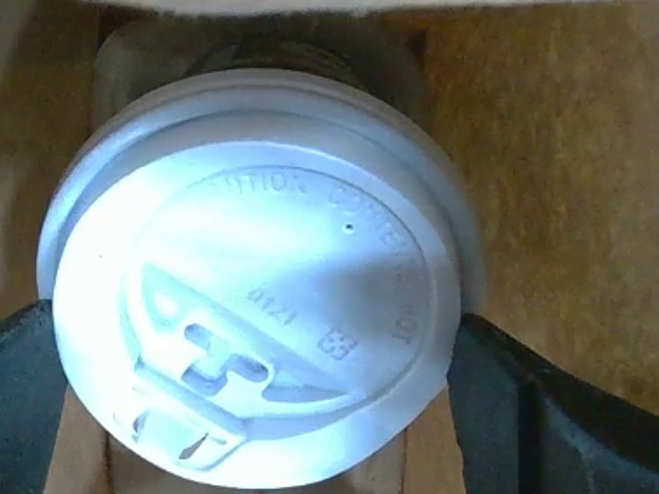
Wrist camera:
Q: Where along the depth axis is the point at <127, 263>, counting from the camera? Report lengths in inches.
A: 5.0 in
Q: What's the camera depth reading for the point at <65, 254>? Report lengths in inches.
A: 5.0 in
Q: What's the distance from my viewpoint to the point at <512, 433>? Report lengths in inches.
A: 4.1 in
Q: how far apart the point at <355, 100> and the point at <127, 263>
Report lengths in inches.
A: 1.9 in
Q: How far back is the point at <272, 313> relative to the point at <616, 406>, as seen by the camera? Report lengths in inches.
A: 1.5 in
Q: Estimate depth: the point at <315, 181>. Report lengths in inches.
A: 4.9 in
